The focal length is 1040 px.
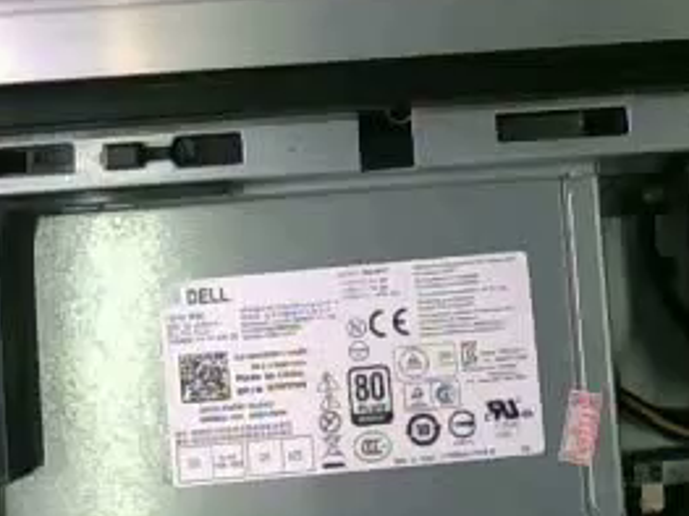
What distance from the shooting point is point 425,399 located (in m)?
0.22

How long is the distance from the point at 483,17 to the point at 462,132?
18.2cm

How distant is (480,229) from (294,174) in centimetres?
4.1

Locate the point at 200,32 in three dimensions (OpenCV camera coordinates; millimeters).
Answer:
(-52, -83, 382)

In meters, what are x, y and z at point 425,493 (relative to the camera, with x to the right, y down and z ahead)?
(0.017, 0.049, 0.216)

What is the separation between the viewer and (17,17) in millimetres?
384

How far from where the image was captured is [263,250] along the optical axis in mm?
218

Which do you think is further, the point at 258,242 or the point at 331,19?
the point at 331,19

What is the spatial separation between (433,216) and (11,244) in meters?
0.09

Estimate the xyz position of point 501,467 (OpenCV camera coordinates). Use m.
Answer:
(0.033, 0.044, 0.216)

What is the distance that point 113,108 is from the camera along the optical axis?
21.0 centimetres

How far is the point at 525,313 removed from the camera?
21.6 centimetres

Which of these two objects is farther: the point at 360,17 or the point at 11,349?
the point at 360,17

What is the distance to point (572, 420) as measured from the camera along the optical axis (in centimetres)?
21.5

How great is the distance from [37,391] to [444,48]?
0.21m

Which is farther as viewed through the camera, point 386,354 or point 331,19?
point 331,19

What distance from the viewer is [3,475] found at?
212 mm

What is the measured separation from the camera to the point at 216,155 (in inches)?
8.28

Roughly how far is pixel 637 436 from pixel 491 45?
0.492ft

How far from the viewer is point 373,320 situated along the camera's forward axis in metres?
0.22

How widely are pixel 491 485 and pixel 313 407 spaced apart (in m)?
0.04
